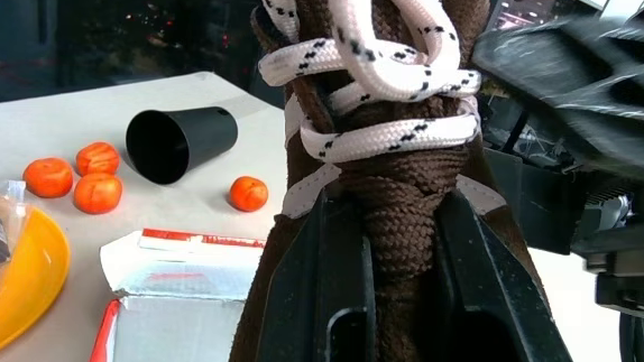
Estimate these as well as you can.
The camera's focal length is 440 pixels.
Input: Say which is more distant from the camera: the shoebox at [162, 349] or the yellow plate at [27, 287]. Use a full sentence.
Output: Looking at the shoebox at [162, 349] and the yellow plate at [27, 287], the one further back is the yellow plate.
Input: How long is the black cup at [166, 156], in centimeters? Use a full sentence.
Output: Based on the photo, the length of the black cup at [166, 156] is estimated at 12.2 cm.
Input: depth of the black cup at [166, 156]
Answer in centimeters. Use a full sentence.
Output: Looking through the camera, the black cup at [166, 156] is about 51.9 cm away.
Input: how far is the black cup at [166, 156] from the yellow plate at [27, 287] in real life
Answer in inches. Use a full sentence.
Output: The yellow plate at [27, 287] and the black cup at [166, 156] sit about 8.9 in from each other.
